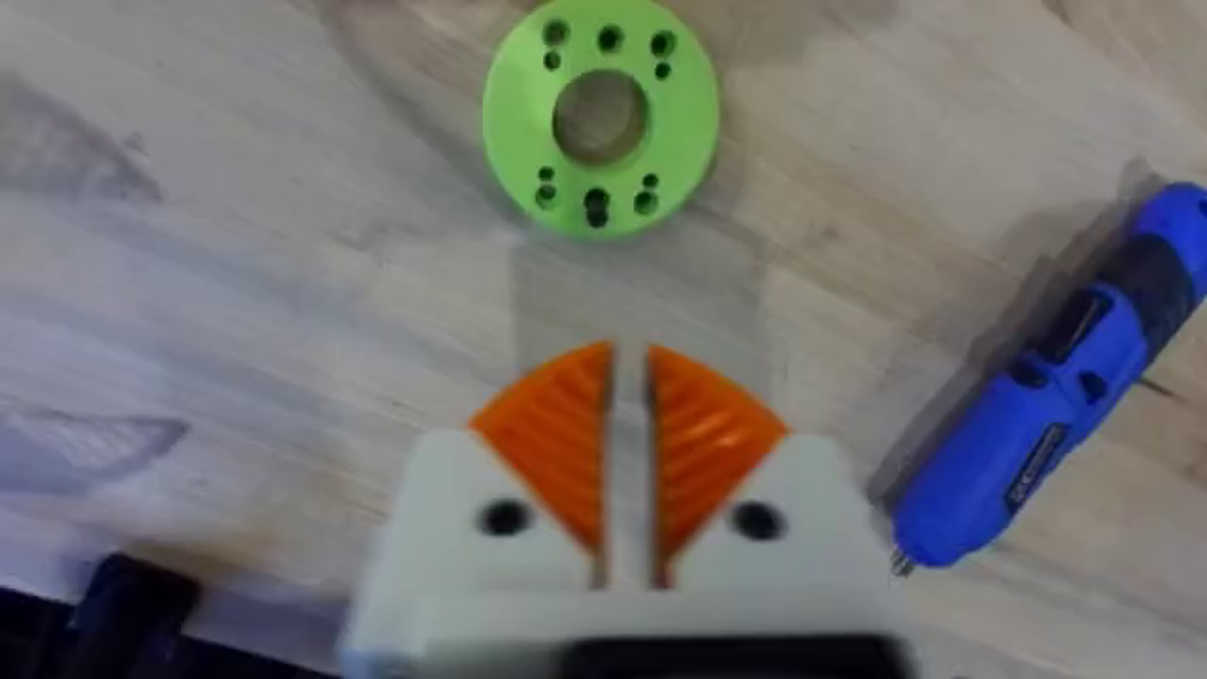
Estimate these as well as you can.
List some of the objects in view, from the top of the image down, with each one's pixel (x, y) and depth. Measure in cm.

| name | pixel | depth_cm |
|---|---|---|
| green round disc | [559, 42] | 24.2 |
| black plastic part | [1147, 270] | 29.9 |
| black plastic part | [1079, 315] | 30.8 |
| blue electric screwdriver | [1104, 338] | 30.4 |
| black plastic part | [1023, 372] | 32.1 |

